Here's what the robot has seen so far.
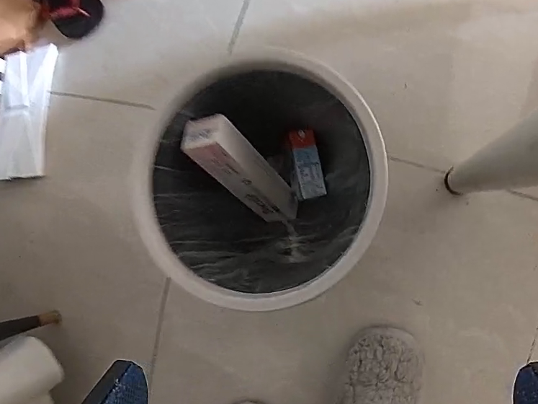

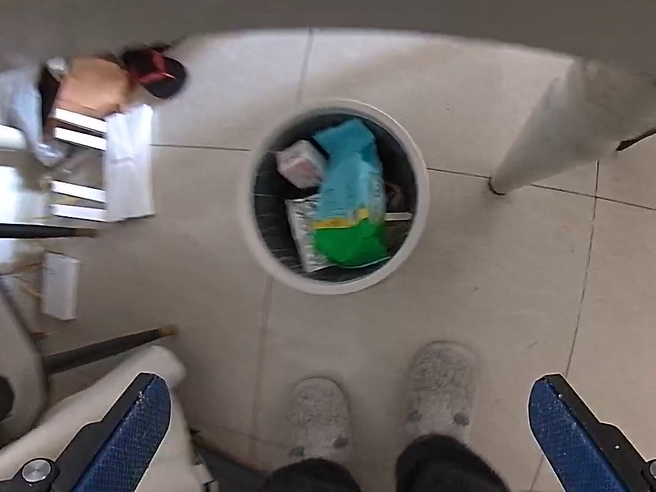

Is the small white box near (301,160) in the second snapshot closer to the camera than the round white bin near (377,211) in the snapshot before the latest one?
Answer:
no
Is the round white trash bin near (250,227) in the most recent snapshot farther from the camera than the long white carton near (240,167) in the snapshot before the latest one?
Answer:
yes
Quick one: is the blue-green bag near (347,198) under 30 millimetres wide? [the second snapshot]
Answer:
no
